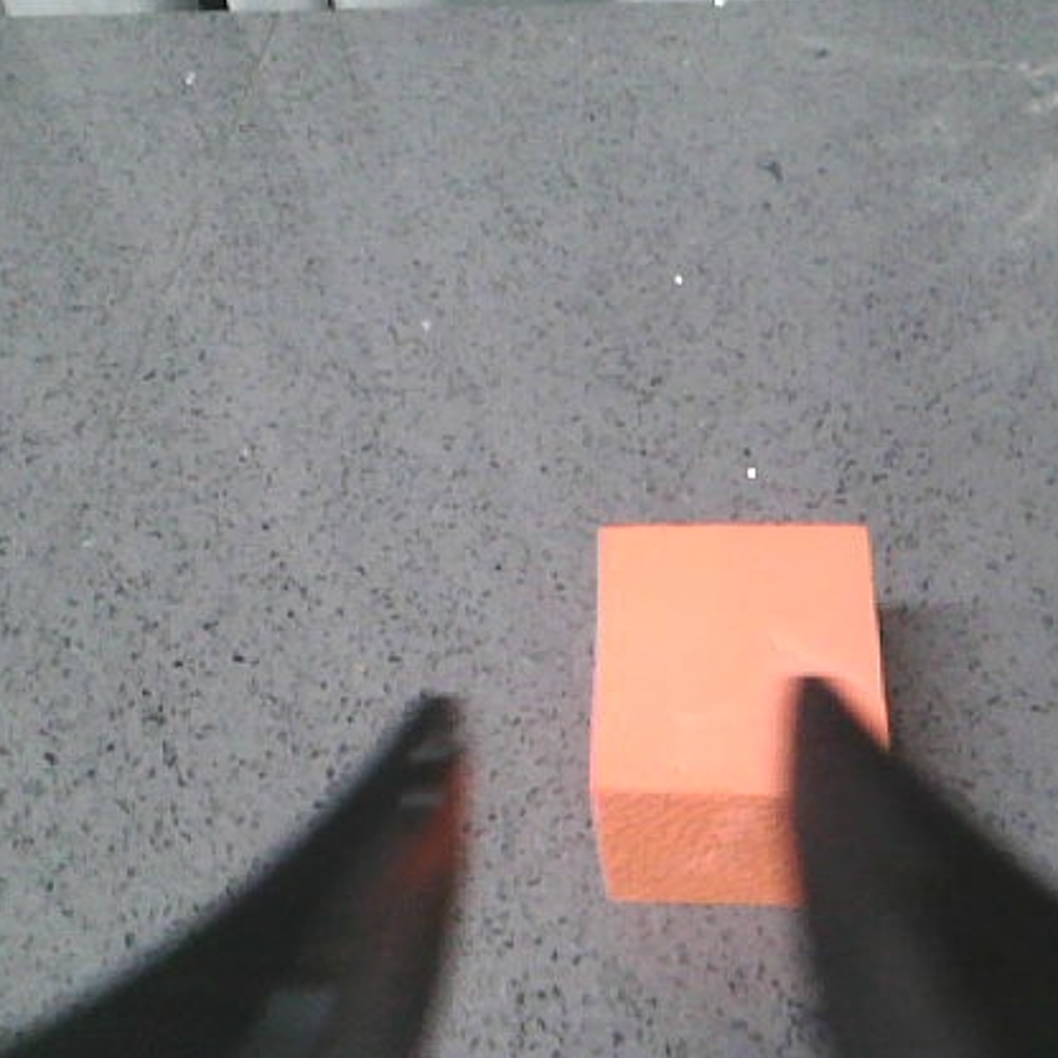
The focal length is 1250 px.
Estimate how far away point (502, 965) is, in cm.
27.7
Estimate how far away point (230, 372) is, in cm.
40.3
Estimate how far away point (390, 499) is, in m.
0.36
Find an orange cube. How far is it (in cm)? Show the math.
Pixel: (718, 614)
Opposite edges: (738, 525), (738, 901)
Size in the image = 901 - 525 = 376 px
True size ~ 8.3 cm
Distance from the camera = focal length * true size / size in the image = 1250 * 8.3 / 376 = 27.6 cm
